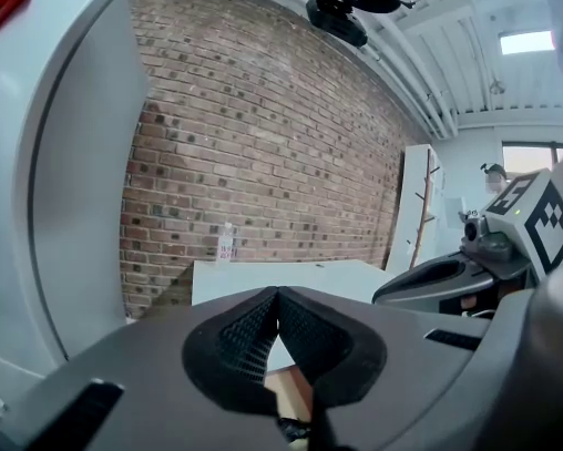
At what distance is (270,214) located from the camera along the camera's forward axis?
895 millimetres

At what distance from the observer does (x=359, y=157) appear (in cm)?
115.3

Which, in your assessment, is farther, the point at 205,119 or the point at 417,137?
the point at 417,137

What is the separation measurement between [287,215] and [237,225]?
0.948 ft

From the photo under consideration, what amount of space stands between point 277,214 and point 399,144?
1580 mm

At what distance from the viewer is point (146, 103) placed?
1.589 ft

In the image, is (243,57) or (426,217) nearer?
(243,57)

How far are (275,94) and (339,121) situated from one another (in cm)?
50.2

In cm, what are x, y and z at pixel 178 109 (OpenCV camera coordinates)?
(-45.2, -50.6, 55.9)

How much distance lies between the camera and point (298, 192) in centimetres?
94.9

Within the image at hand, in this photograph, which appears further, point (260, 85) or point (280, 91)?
point (280, 91)

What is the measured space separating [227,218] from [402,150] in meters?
1.902

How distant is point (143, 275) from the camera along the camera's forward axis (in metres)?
0.642

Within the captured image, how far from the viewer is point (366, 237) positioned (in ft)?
4.540

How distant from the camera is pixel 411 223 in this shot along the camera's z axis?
1410 mm

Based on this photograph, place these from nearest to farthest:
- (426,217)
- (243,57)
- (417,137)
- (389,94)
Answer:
(243,57)
(426,217)
(389,94)
(417,137)

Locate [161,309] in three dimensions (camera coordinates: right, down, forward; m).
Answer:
(-0.607, 0.448, 0.709)

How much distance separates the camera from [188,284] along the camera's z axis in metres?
0.758

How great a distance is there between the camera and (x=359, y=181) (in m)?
1.197

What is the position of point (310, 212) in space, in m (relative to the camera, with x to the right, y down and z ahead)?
(0.182, -0.081, 1.024)

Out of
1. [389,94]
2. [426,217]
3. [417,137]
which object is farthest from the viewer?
[417,137]

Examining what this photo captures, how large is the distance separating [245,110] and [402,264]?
1.839 meters

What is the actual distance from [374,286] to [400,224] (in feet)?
3.272
